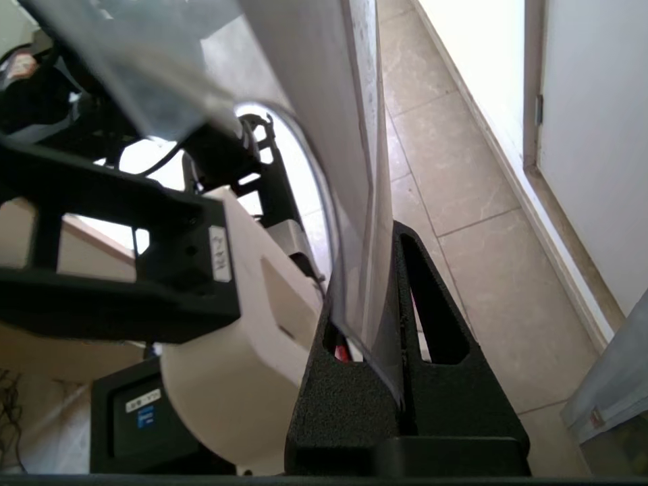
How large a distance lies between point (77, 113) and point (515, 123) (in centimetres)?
106.4

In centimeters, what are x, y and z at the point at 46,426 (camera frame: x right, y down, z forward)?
(-106.3, 70.4, 170.5)

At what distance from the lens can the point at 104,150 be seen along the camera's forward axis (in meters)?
0.539

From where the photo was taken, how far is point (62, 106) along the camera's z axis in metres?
0.496

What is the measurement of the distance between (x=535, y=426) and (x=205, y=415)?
1099 millimetres

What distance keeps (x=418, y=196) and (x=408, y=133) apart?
0.300 meters

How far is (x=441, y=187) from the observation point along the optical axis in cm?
156.5

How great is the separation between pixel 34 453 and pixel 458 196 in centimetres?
183.3

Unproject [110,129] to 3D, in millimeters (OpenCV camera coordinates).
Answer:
(-250, -134, 521)

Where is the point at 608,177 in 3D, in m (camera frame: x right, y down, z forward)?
(0.544, -0.126, 0.811)

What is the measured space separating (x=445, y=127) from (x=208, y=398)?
5.210ft

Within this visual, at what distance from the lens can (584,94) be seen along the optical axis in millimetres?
787

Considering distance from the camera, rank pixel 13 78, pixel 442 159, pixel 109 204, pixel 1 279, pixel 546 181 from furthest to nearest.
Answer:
1. pixel 442 159
2. pixel 546 181
3. pixel 13 78
4. pixel 109 204
5. pixel 1 279

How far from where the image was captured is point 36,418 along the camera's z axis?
174.5 centimetres

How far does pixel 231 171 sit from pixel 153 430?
354 millimetres

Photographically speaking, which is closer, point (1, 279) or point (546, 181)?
point (1, 279)

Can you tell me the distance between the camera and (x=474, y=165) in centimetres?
154.9

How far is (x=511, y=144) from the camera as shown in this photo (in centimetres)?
129.1

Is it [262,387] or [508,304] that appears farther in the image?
[508,304]

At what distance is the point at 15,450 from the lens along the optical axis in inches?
67.49

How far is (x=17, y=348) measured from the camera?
1454 mm

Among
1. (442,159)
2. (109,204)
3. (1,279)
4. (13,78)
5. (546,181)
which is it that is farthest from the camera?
(442,159)

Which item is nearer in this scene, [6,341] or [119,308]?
[119,308]
